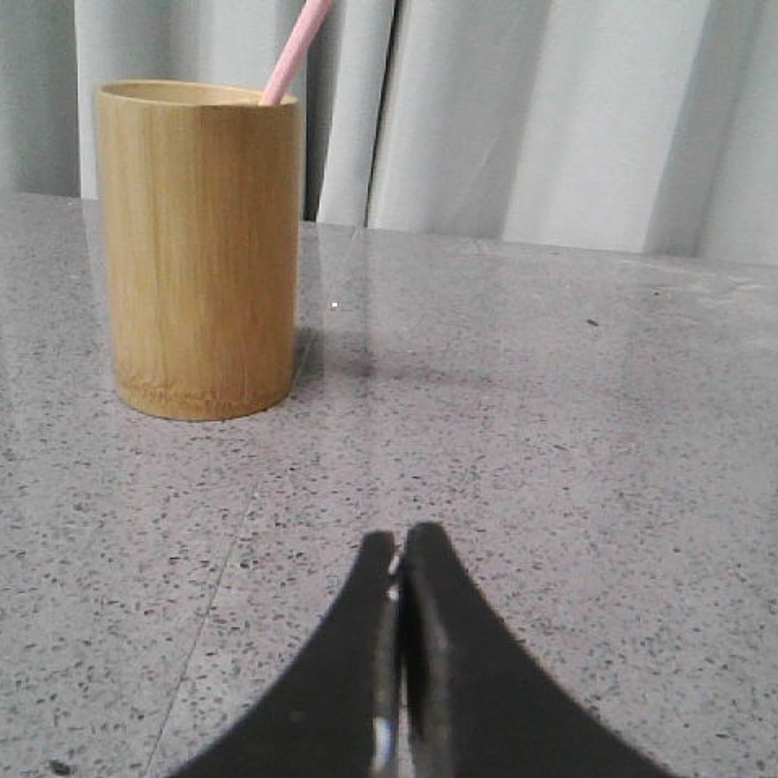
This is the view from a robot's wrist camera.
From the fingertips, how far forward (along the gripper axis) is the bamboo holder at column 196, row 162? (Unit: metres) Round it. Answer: Still 0.20 metres.
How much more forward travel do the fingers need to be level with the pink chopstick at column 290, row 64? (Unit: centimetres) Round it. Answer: About 22 centimetres along the axis.
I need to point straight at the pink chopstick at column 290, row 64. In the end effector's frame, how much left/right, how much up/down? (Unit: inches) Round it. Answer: It's 2 inches left and 3 inches up in the gripper's frame.
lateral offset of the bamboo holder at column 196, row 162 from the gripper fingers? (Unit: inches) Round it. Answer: 3 inches left, roughly.
